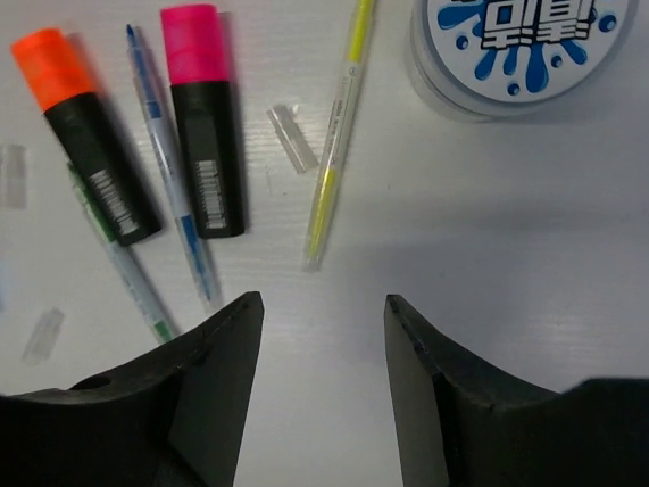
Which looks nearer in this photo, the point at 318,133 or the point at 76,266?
the point at 318,133

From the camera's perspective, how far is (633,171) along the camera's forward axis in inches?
7.81

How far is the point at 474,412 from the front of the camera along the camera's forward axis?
2.02 inches

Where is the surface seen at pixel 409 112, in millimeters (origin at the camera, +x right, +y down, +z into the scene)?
(40, -61, 206)

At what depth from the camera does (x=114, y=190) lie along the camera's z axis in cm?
22.0

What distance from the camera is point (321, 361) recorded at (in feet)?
0.782

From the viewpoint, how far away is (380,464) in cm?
24.7

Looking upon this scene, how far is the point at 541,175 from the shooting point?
0.204 metres

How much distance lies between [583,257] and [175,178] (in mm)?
201

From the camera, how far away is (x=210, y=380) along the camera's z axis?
0.305 feet

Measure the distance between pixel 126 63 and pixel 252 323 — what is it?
158 millimetres

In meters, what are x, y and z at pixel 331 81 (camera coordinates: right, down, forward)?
(0.003, -0.075, 0.208)

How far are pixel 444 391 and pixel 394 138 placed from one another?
0.158 metres

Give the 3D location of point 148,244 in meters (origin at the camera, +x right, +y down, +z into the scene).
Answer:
(-0.093, 0.000, 0.237)

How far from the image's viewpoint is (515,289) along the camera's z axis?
0.217 meters

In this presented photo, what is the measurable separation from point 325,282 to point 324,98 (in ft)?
0.295

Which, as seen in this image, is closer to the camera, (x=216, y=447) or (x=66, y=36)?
(x=216, y=447)

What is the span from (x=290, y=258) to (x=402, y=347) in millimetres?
130

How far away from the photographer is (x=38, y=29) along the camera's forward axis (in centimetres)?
22.0

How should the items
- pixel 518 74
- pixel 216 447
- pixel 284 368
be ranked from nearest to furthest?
pixel 216 447 < pixel 518 74 < pixel 284 368

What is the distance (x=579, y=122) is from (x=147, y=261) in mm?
223

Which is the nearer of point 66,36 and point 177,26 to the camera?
point 177,26

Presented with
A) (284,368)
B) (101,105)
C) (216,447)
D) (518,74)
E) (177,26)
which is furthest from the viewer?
(284,368)
